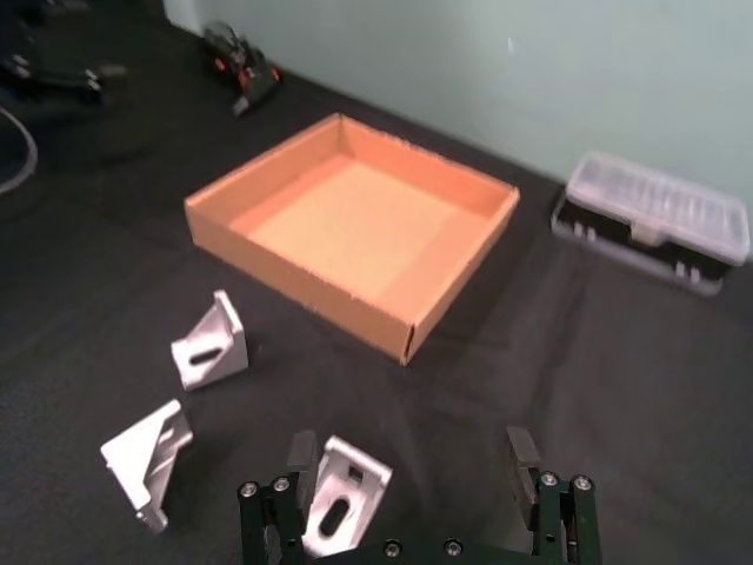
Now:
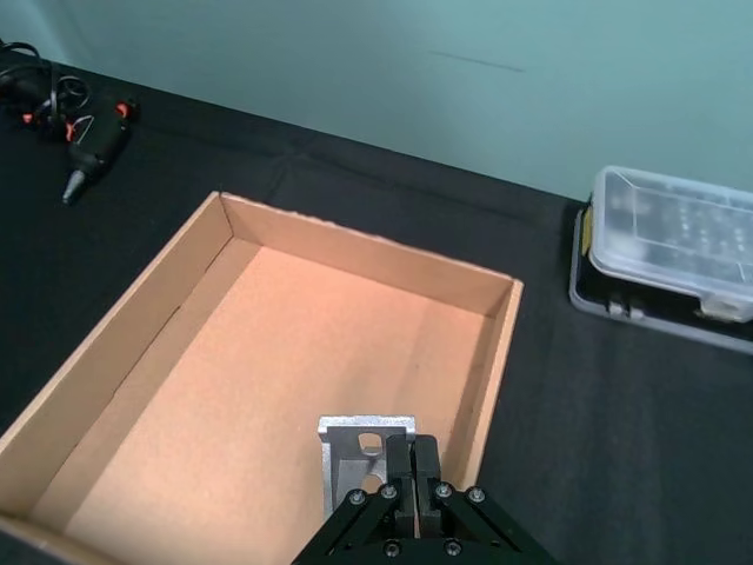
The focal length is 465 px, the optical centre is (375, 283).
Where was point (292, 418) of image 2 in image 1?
[363, 239]
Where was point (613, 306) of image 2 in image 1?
[577, 229]
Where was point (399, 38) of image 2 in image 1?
[464, 84]
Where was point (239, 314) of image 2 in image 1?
[337, 189]
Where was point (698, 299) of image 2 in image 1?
[629, 225]
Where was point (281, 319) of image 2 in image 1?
[363, 197]
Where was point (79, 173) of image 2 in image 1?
[246, 101]
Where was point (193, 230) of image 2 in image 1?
[322, 133]
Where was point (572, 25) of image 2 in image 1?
[591, 92]
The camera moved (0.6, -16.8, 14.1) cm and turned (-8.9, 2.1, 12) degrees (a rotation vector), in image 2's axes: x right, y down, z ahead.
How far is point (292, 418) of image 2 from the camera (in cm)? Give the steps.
Same point in image 1: (363, 239)
Lens distortion: small
Without the rotation = (363, 239) rotated by (8.9, -2.1, -12) degrees = (329, 170)
Parallax in y = 170 - 418 = -248 px
Pixels from centre = 170 - 283 = -113 px
Depth = (focal length · move down - pixels from centre · move ahead) / parallax = (465 · (-16.8) - (-113) · 14.1) / (-248) = (-7812 - (-1593.3)) / (-248) = -6218.7 / (-248) = 25.1 cm
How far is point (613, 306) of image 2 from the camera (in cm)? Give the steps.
Same point in image 1: (577, 229)
Lens distortion: small
Without the rotation = (577, 229) rotated by (8.9, -2.1, -12) degrees = (541, 115)
Parallax in y = 115 - 306 = -191 px
Pixels from centre = 115 - 283 = -168 px
Depth = (focal length · move down - pixels from centre · move ahead) / parallax = (465 · (-16.8) - (-168) · 14.1) / (-191) = (-7812 - (-2368.8)) / (-191) = -5443.2 / (-191) = 28.5 cm
